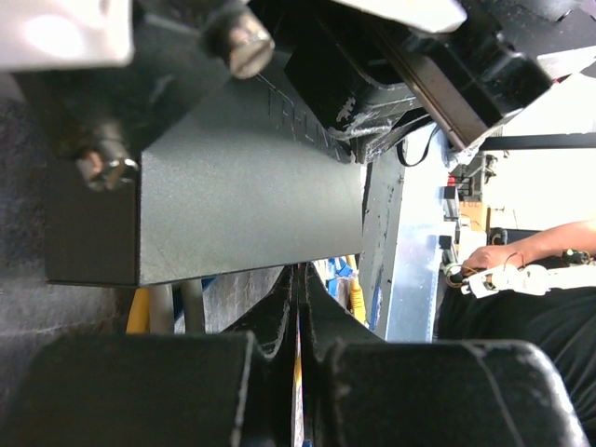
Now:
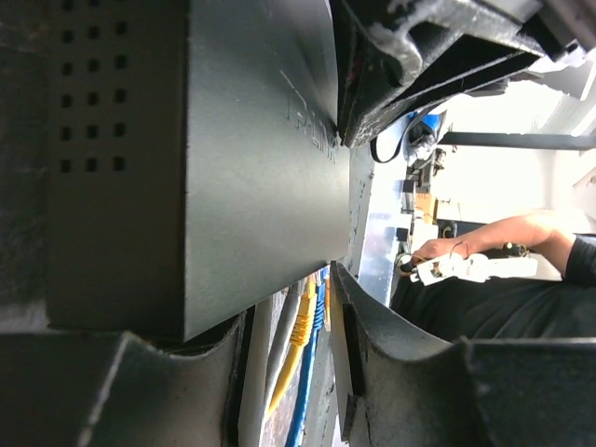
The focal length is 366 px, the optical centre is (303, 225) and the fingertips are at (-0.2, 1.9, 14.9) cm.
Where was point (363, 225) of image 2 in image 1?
[395, 230]
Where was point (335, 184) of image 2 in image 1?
[341, 191]
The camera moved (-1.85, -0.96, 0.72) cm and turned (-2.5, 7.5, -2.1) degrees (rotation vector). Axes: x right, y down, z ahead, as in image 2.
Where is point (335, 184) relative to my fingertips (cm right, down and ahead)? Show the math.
Same point in image 1: (341, 191)
Lens distortion: small
Without the rotation = (341, 191) rotated by (2.5, -7.5, 2.1) degrees = (295, 176)
Parallax in x = 295 − 335 = -40 px
Pixels from centre = 295 − 303 = -8 px
Depth = (focal length × move right − pixels from centre × move ahead) / parallax = (366 × (-1.85) − (-8) × 0.72) / (-40) = (-677.1 − (-5.76)) / (-40) = -671.34 / (-40) = 16.8 cm
Right of the camera = (x − centre x) × depth / focal length = (335 − 303) × 16.8 / 366 = 1.5 cm
Down from the camera = (y − centre y) × depth / focal length = (184 − 225) × 16.8 / 366 = -1.9 cm
From the fingertips = (right, down, depth) − fingertips = (1.5, -1.9, 16.8) − (-0.2, 1.9, 14.9) = (1.7, -3.8, 1.9) cm
Between the fingers? no
